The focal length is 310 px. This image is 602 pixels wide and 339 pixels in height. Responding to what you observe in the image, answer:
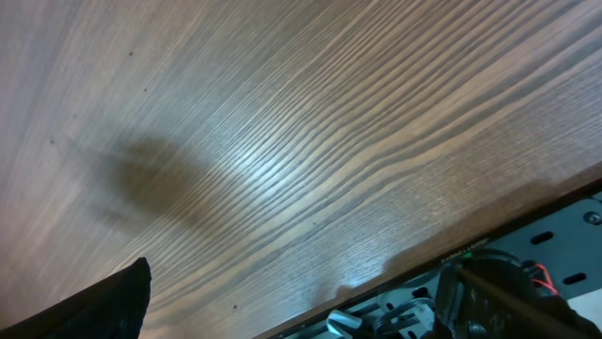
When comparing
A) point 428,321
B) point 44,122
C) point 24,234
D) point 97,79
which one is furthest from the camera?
point 24,234

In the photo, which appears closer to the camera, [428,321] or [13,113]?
[428,321]

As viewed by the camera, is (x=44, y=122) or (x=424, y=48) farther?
(x=44, y=122)

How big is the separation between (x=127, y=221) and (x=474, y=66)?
49.4 centimetres

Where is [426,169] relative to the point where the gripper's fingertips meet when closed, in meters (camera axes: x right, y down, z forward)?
(0.120, -0.035, 0.190)

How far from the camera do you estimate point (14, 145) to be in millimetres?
542

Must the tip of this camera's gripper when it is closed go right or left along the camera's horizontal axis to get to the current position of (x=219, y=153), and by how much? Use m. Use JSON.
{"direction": "left", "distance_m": 0.095}

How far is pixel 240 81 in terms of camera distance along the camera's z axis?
1.105 ft

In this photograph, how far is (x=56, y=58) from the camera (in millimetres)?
445

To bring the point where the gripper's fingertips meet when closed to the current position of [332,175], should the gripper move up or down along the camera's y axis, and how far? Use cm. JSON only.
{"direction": "up", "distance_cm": 2.8}

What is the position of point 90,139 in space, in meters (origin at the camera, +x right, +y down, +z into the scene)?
(-0.313, -0.044, 0.458)

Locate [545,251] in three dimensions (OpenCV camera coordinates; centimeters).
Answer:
(19.7, 6.6, 24.1)

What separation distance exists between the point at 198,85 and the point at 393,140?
232 millimetres

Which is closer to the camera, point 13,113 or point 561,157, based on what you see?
point 561,157

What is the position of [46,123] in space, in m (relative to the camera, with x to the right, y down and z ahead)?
(-0.408, -0.073, 0.490)

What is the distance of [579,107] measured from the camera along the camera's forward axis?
0.758 feet

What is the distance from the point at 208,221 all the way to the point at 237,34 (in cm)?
23.5

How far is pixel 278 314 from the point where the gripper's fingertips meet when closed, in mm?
341

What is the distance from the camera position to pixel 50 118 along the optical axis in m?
0.484

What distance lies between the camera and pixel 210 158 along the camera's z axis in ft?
1.241

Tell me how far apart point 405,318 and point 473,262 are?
0.095m

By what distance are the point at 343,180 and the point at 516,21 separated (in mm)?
195

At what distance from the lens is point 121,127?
1.397ft

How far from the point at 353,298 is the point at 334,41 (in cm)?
27.6

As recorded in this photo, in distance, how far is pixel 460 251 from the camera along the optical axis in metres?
0.272

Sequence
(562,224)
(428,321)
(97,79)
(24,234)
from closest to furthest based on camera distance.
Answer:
(562,224)
(428,321)
(97,79)
(24,234)

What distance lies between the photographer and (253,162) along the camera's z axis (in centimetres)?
35.5
